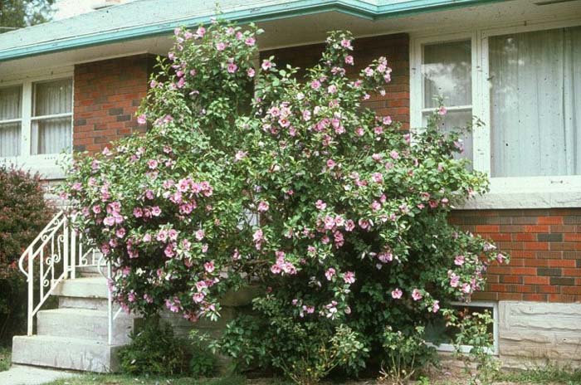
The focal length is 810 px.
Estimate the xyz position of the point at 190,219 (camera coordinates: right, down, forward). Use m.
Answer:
(-0.83, 0.22, 6.78)

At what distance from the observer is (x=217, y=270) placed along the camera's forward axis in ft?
22.4

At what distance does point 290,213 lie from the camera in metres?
7.05

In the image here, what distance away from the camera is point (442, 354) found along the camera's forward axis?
26.2ft

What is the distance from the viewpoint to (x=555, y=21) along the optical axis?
25.7 feet

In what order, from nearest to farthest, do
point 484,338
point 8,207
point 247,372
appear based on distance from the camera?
point 484,338 < point 247,372 < point 8,207

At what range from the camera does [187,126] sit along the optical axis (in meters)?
7.30

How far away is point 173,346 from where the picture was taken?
7867 mm

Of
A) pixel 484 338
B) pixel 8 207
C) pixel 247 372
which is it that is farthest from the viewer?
pixel 8 207

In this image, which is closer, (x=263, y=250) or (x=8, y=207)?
(x=263, y=250)

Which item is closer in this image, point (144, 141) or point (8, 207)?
point (144, 141)

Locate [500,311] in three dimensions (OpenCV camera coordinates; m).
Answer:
(2.01, 1.14, 7.75)

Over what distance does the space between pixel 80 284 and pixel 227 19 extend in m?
3.34

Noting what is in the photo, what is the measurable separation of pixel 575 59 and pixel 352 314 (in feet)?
10.7

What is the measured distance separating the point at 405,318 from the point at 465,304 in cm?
102

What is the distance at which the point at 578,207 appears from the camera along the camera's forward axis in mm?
7422

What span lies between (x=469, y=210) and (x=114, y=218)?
3.40 m

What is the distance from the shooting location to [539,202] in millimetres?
7590

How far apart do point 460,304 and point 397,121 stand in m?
1.94

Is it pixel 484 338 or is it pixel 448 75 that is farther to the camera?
pixel 448 75

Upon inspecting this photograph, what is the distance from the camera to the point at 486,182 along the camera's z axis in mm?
7488

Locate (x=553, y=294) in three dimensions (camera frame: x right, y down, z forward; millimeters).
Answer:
(2433, 950, 7531)

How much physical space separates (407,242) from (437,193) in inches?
19.4
